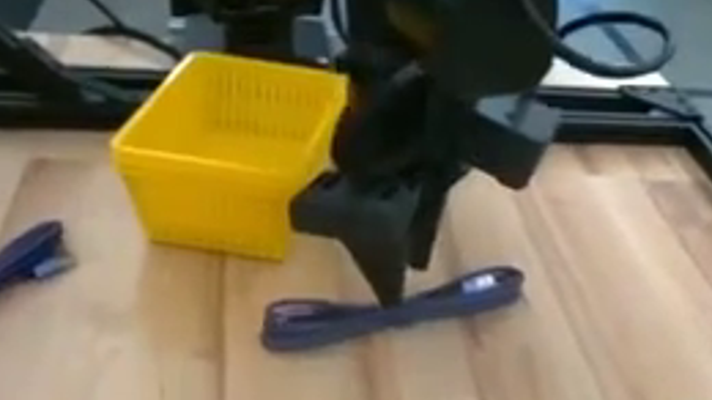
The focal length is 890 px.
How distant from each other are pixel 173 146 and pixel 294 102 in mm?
95

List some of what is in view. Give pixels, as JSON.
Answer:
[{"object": "cable", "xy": [401, 308]}]

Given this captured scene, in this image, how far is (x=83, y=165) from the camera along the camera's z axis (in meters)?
0.655

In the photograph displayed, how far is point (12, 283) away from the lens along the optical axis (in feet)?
1.754

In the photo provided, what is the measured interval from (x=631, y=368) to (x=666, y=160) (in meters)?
0.287

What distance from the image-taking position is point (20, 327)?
0.502 meters

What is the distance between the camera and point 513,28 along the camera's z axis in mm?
393

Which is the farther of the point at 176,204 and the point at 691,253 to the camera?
the point at 691,253

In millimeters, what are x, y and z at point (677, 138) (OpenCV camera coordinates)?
(281, -54, 755)

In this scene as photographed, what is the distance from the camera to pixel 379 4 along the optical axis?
437 millimetres

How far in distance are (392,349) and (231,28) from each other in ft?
0.968

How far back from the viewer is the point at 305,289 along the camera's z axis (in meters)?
0.546

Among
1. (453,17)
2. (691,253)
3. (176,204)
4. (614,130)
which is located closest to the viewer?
(453,17)

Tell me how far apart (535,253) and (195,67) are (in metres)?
0.267

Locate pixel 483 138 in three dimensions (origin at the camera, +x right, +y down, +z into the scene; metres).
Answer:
(0.067, -0.031, 0.461)

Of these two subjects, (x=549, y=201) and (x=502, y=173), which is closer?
(x=502, y=173)

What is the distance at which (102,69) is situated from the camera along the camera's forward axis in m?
0.747

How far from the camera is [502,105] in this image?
473 millimetres
